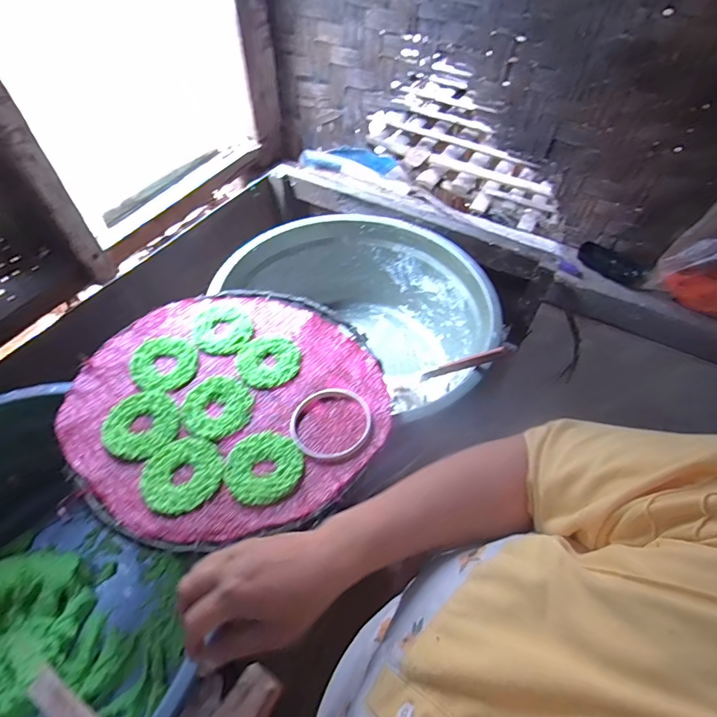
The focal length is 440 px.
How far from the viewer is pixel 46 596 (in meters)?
0.523

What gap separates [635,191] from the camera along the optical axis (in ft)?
2.411

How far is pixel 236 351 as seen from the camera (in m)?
0.565

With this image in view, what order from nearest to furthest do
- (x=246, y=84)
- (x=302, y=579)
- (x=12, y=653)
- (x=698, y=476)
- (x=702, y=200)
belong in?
(x=698, y=476)
(x=302, y=579)
(x=12, y=653)
(x=702, y=200)
(x=246, y=84)

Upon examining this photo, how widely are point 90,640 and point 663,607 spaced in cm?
59.2

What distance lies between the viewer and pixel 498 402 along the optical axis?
0.962 m

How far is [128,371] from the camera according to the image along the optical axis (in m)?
0.535

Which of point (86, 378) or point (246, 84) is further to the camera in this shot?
point (246, 84)

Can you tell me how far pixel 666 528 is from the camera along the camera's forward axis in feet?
0.740

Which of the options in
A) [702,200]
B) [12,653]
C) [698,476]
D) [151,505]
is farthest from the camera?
[702,200]

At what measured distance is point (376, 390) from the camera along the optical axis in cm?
53.0

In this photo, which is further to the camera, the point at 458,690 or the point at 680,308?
the point at 680,308

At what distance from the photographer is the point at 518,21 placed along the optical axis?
25.66 inches

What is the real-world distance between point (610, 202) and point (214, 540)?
0.810 m

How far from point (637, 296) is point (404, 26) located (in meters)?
0.609

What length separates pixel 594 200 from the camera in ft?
2.570

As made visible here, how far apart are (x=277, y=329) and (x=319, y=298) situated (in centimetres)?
26.6

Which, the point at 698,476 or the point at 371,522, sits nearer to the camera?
the point at 698,476

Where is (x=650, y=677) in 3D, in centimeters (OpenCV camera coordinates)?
(12.2, 13.4, 18.5)

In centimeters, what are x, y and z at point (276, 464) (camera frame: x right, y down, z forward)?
(-8.7, 11.2, 46.6)

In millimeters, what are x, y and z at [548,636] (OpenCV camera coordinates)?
(99, 144, 228)

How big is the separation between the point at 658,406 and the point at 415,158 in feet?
2.321

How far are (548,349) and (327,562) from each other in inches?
27.65
